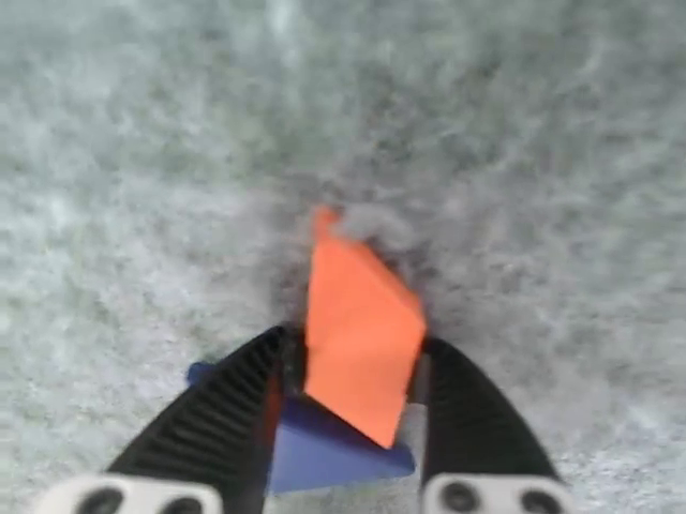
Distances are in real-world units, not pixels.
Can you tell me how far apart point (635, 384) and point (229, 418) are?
95mm

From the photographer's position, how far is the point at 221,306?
0.353 ft

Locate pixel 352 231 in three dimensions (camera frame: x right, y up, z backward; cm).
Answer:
(0.0, 0.5, -9.4)

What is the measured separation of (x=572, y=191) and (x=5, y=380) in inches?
5.67

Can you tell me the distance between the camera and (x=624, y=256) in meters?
0.095

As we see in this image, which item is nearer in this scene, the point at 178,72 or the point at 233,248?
the point at 178,72

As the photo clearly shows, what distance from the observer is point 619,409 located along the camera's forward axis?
123 mm

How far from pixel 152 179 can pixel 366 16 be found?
0.048 m

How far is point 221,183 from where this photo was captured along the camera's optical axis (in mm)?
89

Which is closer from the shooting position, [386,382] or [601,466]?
[386,382]

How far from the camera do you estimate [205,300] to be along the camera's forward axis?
0.107 m

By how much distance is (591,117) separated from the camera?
79 mm

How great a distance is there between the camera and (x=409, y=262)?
0.098m

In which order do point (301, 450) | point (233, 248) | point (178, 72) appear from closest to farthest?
point (178, 72), point (233, 248), point (301, 450)

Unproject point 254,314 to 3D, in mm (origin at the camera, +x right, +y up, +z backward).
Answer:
(-22, -13, -108)

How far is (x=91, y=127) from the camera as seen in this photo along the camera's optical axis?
0.084m

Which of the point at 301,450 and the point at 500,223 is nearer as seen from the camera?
the point at 500,223

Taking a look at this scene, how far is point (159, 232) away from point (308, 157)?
0.035 metres

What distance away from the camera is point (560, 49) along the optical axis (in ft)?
0.239

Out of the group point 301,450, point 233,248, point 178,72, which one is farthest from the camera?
point 301,450

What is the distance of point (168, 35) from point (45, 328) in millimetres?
78

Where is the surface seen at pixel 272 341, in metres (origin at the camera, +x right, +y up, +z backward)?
(-0.018, -0.019, -0.109)

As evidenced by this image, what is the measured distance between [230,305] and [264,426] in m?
0.028
